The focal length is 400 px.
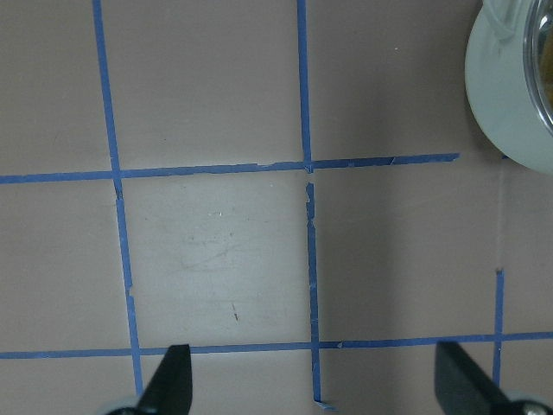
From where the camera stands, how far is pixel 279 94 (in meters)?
0.487

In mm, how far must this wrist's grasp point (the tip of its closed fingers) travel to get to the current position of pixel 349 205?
360

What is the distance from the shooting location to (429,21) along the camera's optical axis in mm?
470

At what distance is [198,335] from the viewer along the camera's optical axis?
54.1 centimetres

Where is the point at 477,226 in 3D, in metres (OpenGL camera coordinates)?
(0.251, -0.026, -0.508)

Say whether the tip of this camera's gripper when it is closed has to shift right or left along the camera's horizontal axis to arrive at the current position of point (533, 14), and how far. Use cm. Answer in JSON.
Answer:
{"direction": "right", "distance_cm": 20.6}

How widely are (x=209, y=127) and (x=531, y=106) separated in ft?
1.123

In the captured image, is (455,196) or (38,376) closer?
(455,196)

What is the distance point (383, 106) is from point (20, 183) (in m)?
0.468

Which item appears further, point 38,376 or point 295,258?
point 38,376

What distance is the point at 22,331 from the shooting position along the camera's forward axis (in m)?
0.544

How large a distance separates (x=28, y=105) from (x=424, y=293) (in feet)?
1.824

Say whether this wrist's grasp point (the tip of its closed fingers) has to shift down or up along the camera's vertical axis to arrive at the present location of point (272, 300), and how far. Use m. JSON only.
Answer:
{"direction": "down", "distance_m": 0.066}

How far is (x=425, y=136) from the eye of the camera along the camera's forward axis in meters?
0.491

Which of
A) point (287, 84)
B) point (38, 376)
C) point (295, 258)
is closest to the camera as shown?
point (287, 84)

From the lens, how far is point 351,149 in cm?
49.6

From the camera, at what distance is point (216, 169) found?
504 mm

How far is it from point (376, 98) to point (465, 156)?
0.132m

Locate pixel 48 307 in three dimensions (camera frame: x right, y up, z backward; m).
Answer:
(-0.312, -0.136, -0.538)

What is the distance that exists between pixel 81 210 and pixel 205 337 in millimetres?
233

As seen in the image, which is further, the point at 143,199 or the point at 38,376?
the point at 38,376

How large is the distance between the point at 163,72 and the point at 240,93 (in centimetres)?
9.7

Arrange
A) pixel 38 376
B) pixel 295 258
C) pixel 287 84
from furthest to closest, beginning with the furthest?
1. pixel 38 376
2. pixel 295 258
3. pixel 287 84

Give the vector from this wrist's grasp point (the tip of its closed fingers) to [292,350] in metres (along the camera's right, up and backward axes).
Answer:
(0.005, -0.136, -0.381)

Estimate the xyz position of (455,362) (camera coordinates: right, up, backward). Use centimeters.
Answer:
(5.7, -5.0, -12.9)

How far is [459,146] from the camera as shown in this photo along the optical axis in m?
0.493

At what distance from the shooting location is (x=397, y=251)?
516mm
